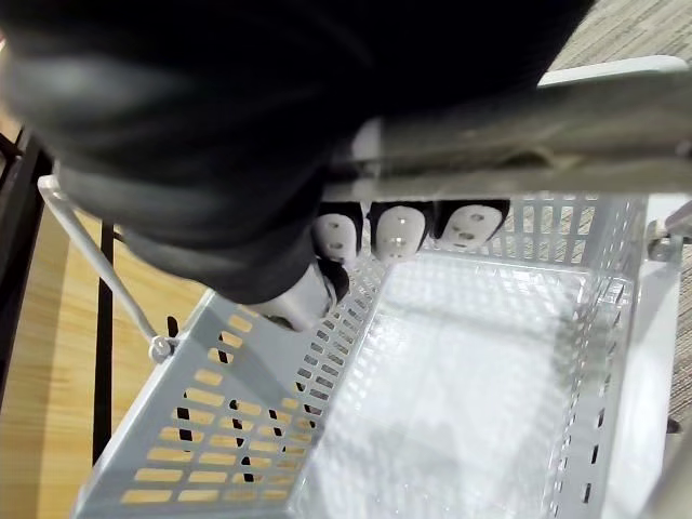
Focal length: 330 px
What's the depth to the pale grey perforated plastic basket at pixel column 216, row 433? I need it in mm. Estimated at 245 mm.
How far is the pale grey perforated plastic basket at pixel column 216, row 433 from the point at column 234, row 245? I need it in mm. roughly 231 mm
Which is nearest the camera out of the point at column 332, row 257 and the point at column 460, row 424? The point at column 332, row 257 is closer.
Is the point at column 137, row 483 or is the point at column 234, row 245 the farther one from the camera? The point at column 137, row 483 is farther.
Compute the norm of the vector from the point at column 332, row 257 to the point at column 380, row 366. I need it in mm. approx 269 mm
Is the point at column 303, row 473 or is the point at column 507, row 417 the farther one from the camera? The point at column 303, row 473 is the farther one.
